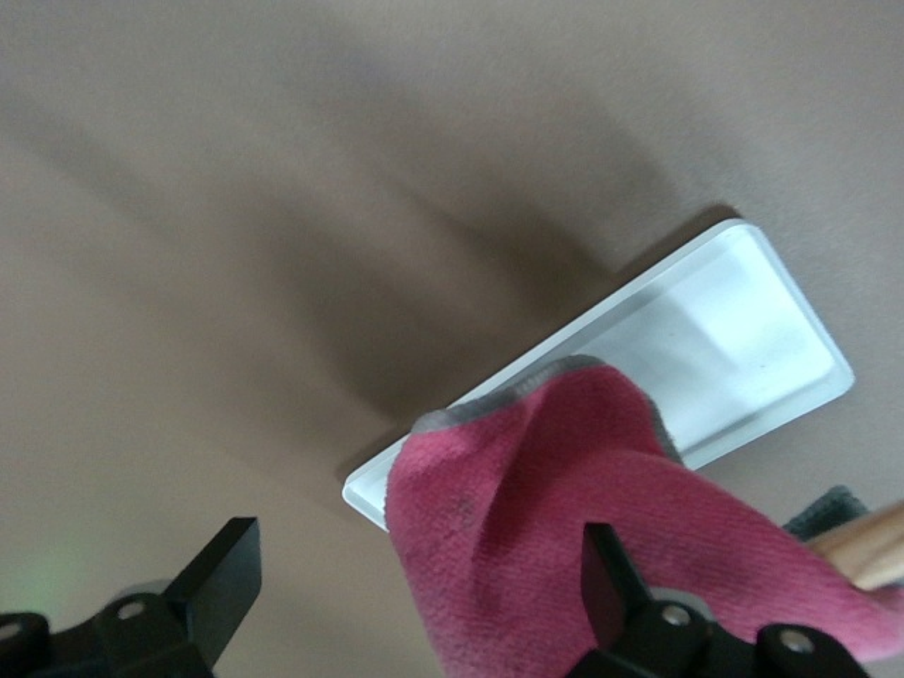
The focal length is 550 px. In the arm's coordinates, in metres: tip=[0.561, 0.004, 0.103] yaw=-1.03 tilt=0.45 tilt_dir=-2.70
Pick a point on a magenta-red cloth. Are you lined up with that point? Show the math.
Magenta-red cloth: pixel (495, 495)
Spot straight below the gripper: (433, 445)
Gap right in the picture ≈ 0.024 m
Gap up in the picture ≈ -0.007 m
Picture right, in the arm's axes = (cos(yaw), sin(yaw)) = (cos(-1.03), sin(-1.03)) = (0.515, -0.857)
Picture up, in the arm's axes = (-sin(yaw), cos(yaw)) = (0.857, 0.515)
Move = gap right × picture right + gap up × picture up = 0.024 × (0.515, -0.857) + (-0.007) × (0.857, 0.515) = (0.006, -0.024) m
Goal = tip + move = (0.561, 0.004) + (0.006, -0.024) = (0.567, -0.020) m
Length of the move = √(0.006² + (-0.024)²) = 0.025 m
Lined up (within 0.02 m)? 0.025 ≥ 0.02, so no
